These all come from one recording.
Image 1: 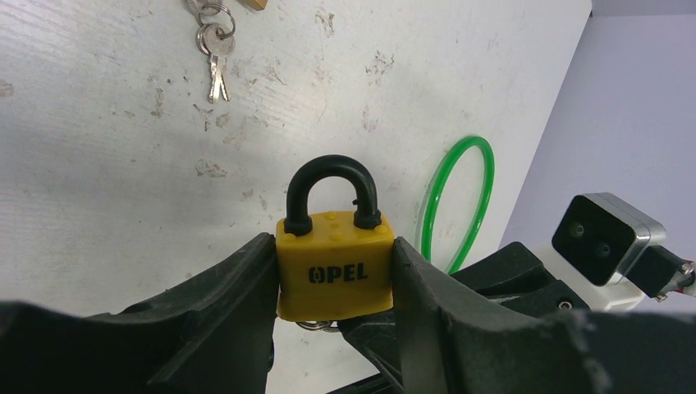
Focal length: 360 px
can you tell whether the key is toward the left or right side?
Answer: Left
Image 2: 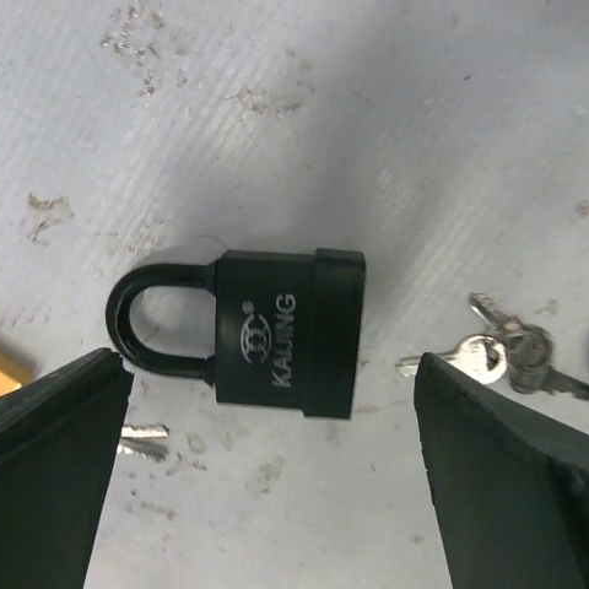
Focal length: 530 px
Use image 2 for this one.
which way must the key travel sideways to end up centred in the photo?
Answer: Left
